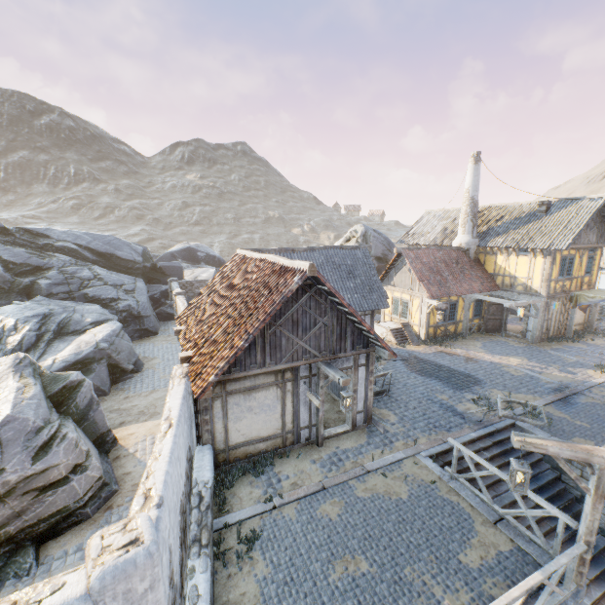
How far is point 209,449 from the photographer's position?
864 cm

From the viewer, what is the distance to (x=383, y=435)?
10.8 m

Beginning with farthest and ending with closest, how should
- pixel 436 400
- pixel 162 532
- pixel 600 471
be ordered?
pixel 436 400 > pixel 600 471 > pixel 162 532

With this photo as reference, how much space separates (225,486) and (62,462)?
12.8 feet

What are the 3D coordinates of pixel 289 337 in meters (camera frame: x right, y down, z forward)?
(-0.37, 1.01, 8.98)

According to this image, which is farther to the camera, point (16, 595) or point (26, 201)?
point (26, 201)

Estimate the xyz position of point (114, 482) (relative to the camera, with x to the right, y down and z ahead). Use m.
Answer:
(-5.15, 4.93, 8.53)

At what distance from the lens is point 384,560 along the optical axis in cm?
674

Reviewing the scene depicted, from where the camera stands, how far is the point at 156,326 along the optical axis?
71.1ft

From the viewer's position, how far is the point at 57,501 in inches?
278

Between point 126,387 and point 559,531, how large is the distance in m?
15.3

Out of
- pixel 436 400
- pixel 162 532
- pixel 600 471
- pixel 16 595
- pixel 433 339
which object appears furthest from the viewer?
pixel 433 339

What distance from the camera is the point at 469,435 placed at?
10792mm

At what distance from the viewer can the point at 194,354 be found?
9503 millimetres

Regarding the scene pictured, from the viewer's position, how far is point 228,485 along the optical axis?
27.9ft

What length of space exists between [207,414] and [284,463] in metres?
2.87

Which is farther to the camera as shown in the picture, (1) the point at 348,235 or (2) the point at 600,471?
(1) the point at 348,235

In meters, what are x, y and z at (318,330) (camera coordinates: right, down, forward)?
(0.46, 0.84, 9.34)

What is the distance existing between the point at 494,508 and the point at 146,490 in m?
8.04

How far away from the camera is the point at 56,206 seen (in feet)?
208

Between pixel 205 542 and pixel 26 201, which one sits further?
pixel 26 201

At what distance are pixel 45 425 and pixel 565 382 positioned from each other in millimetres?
19677

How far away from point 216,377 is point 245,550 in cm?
375
